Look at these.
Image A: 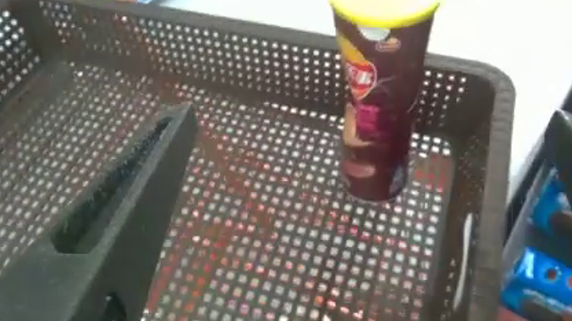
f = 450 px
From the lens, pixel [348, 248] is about 38.7 centimeters away.
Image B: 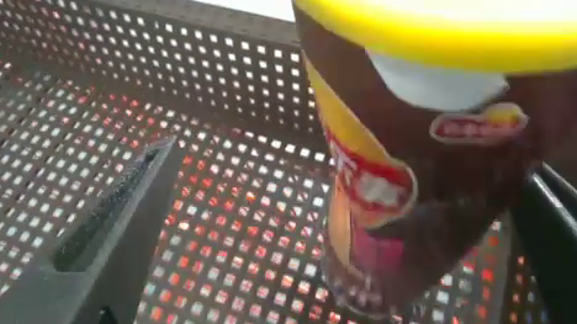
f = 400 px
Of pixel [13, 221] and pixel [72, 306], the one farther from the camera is pixel [13, 221].
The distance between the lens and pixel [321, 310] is 24.1 centimeters.
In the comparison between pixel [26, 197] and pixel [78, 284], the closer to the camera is pixel [78, 284].
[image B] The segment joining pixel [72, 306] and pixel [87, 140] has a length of 28.8 centimeters.
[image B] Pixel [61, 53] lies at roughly 34.2 centimeters from the camera.
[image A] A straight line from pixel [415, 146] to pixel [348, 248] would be 12.8 centimeters long.
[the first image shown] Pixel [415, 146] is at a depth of 43.7 centimeters.
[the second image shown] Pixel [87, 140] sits 32.9 centimeters from the camera.
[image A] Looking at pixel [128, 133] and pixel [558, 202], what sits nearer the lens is pixel [128, 133].
